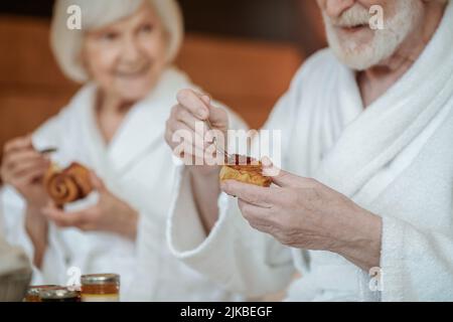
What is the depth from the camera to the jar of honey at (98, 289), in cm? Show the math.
Edges: (80, 287), (119, 287)
Real size parallel to the image plane ~ 5.6 cm
Apparent size = 119 - 80 = 39 px
Focal length ~ 740 px
Distance from the camera = focal length * real size / apparent size = 740 * 5.6 / 39 = 106.3 cm
